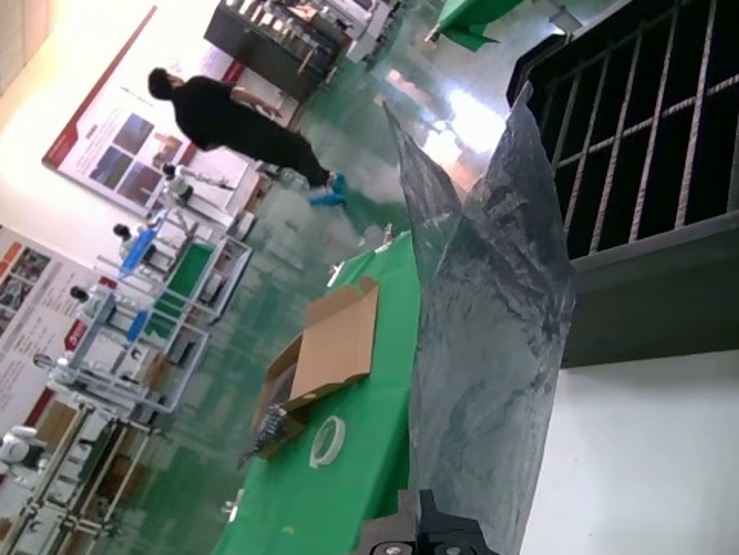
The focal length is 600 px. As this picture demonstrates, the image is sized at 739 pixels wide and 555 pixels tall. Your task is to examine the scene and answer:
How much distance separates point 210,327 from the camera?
266.14 inches

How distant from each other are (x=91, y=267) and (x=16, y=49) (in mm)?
2549

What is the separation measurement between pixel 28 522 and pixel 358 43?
225.69 inches

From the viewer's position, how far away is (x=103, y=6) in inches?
297.14

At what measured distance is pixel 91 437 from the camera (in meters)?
6.132

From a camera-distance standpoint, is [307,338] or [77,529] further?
[77,529]

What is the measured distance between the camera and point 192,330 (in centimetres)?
669.9

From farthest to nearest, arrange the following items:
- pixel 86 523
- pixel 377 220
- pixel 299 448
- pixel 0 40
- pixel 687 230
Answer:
1. pixel 0 40
2. pixel 86 523
3. pixel 377 220
4. pixel 299 448
5. pixel 687 230

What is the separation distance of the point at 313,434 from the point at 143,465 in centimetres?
608.7

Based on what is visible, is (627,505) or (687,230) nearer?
(687,230)

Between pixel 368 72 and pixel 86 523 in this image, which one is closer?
pixel 86 523

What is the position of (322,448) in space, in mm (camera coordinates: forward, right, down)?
(1065, -82, 304)

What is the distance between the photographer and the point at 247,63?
771.2cm

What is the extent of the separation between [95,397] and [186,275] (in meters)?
1.564

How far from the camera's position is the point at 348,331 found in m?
1.195

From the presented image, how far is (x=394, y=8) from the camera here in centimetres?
647.6

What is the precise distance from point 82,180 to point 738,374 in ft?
25.790

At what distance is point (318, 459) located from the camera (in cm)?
105.7

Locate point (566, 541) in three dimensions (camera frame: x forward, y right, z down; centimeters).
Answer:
(51.0, 17.2, 23.1)

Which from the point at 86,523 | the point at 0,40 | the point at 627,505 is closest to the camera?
the point at 627,505

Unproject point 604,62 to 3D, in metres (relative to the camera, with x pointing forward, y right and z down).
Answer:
(0.595, 0.236, -0.216)

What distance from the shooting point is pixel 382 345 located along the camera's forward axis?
107.5 centimetres

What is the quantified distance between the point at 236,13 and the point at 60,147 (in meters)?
2.638
